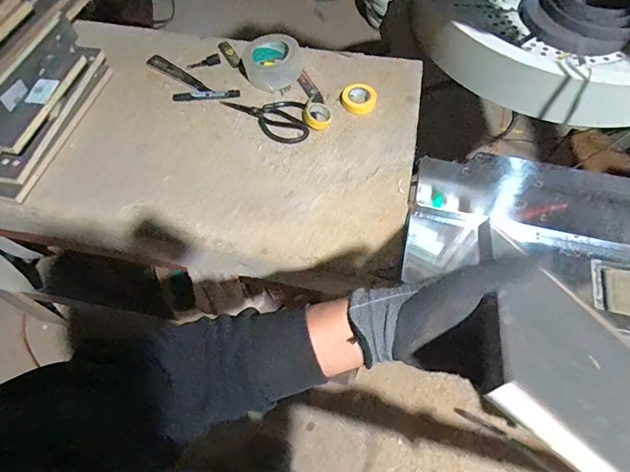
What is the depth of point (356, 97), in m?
0.79
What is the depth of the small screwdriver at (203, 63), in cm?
86.6
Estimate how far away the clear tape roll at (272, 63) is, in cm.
83.2
